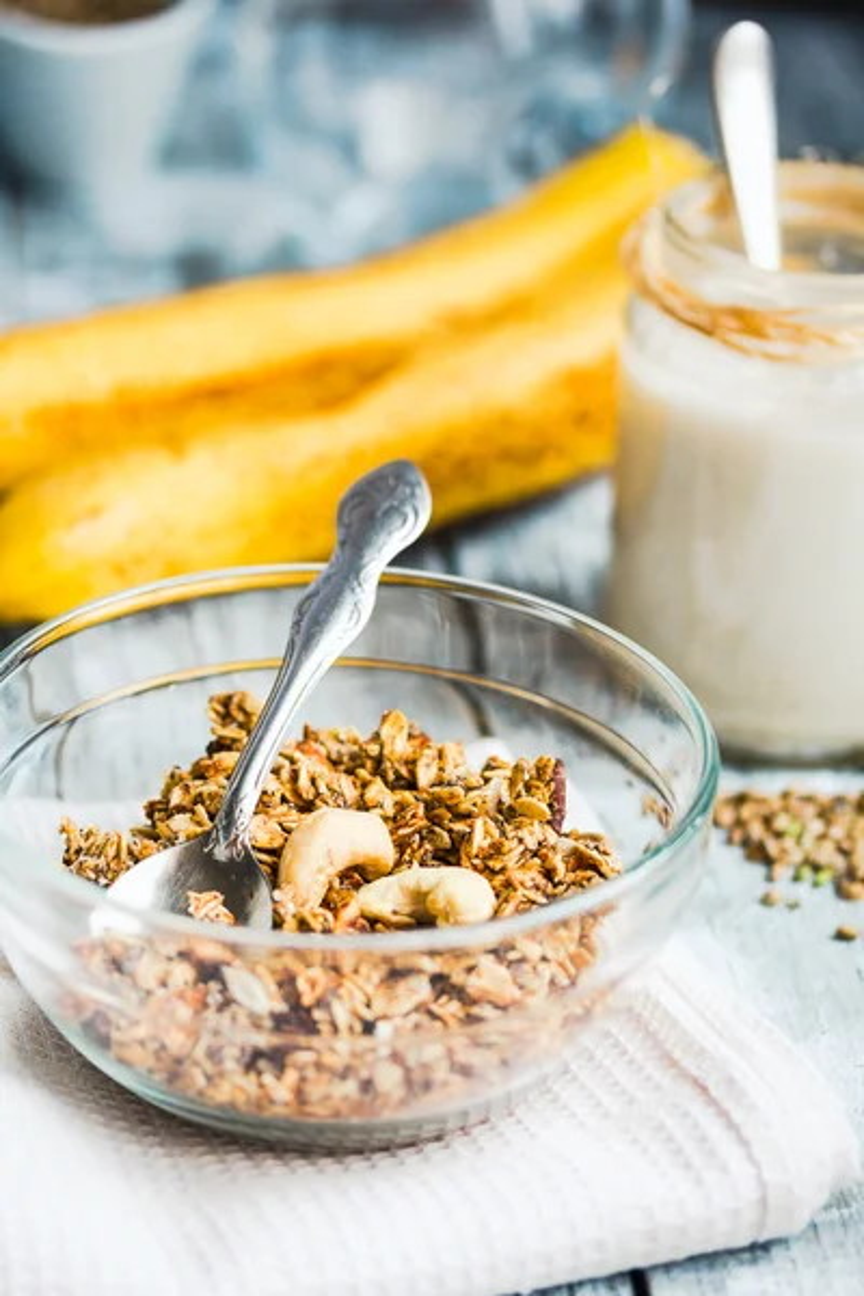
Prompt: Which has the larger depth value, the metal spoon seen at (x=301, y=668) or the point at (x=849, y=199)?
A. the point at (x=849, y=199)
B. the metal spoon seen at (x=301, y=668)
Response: A

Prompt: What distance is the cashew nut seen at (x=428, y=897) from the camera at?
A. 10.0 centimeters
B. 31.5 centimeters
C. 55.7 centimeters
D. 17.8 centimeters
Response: C

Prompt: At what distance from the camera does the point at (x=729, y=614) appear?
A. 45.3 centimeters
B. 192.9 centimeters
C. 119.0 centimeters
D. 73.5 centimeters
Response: D

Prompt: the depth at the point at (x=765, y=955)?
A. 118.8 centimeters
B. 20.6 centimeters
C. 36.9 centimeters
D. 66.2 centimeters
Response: D

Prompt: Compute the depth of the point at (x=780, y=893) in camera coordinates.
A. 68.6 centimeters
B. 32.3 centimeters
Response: A

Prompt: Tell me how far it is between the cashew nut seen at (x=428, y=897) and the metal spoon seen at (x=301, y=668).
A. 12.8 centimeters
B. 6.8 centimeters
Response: B

